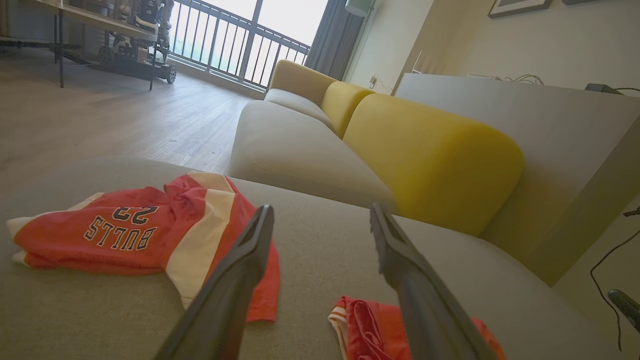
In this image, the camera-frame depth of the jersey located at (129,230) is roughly 0.244 meters.
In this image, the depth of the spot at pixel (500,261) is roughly 0.612 meters.
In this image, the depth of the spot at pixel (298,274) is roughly 0.308 meters.
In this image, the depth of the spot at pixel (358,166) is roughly 0.997 meters.
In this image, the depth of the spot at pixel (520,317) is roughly 0.404 meters.
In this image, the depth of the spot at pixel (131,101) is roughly 1.712 meters.
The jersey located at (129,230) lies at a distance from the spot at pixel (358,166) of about 0.842 meters.
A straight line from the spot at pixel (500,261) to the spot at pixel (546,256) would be 0.325 meters long.
